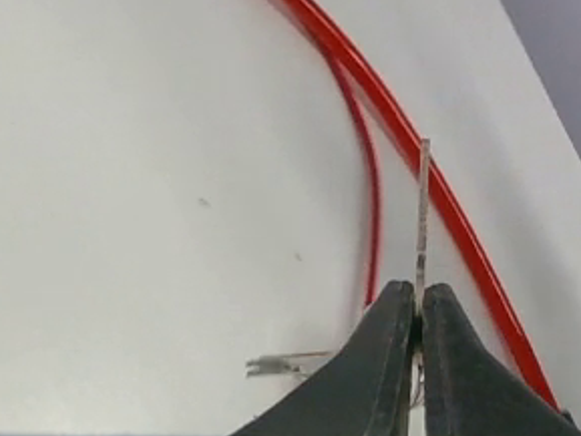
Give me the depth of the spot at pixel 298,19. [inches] 17.5 inches
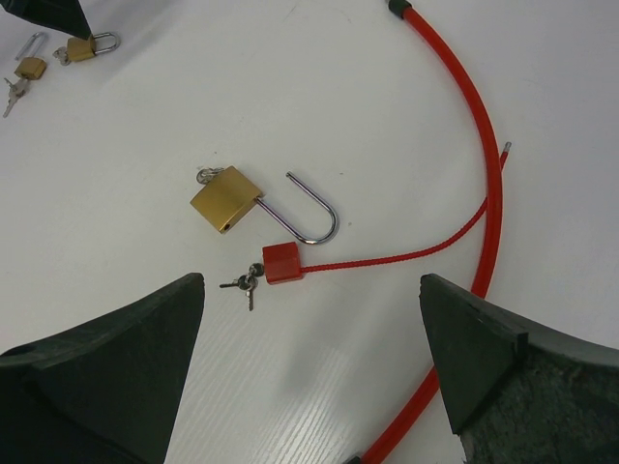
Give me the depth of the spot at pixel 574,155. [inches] 14.1 inches
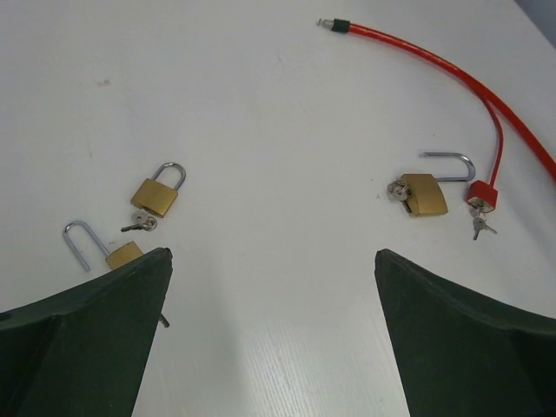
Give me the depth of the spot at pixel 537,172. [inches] 19.7 inches
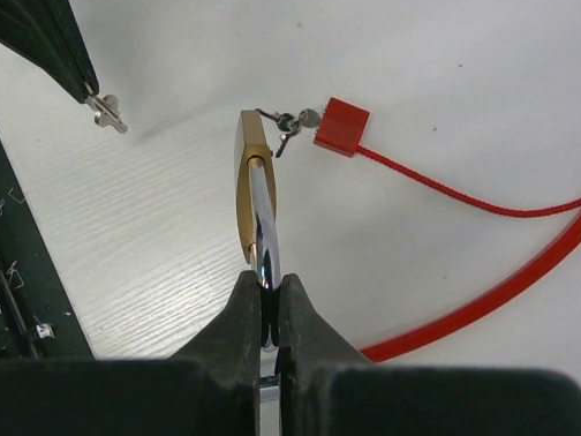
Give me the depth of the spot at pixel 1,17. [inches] 8.9 inches
